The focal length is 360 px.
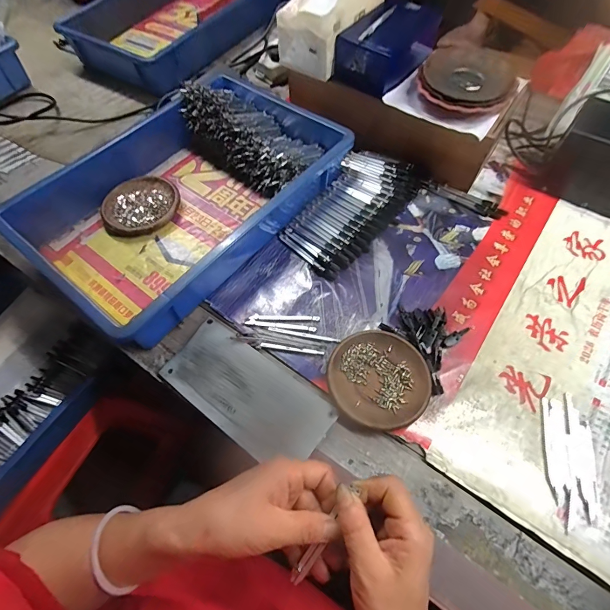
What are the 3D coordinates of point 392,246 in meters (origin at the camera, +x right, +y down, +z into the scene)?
(0.126, -0.084, 0.519)

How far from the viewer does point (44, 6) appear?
2.864 feet

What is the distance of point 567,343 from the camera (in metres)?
0.443

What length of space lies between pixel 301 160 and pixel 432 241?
0.224m

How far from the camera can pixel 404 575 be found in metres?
0.248

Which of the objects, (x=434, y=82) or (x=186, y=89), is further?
(x=186, y=89)

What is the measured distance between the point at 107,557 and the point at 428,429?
32.4 centimetres

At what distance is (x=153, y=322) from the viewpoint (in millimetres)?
387

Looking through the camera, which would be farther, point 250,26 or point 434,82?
point 250,26

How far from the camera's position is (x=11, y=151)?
2.021ft

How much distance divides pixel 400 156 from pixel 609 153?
0.277m

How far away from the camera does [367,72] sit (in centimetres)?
51.1

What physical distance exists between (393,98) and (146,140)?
388mm

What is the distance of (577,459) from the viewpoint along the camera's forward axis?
1.228ft

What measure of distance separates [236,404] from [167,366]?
0.319 feet

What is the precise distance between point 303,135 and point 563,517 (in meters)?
0.588

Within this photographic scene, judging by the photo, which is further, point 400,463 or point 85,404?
point 85,404

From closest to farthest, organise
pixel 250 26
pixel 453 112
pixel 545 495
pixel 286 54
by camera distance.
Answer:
1. pixel 545 495
2. pixel 453 112
3. pixel 286 54
4. pixel 250 26

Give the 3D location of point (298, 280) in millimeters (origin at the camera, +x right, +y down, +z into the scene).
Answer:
(-10, -34, 490)

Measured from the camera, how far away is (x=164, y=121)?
1.887ft

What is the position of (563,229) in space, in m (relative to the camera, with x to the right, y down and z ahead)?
(0.371, -0.107, 0.523)

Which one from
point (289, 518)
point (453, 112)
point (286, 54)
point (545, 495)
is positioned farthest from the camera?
point (286, 54)

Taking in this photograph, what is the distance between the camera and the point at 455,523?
0.348 metres
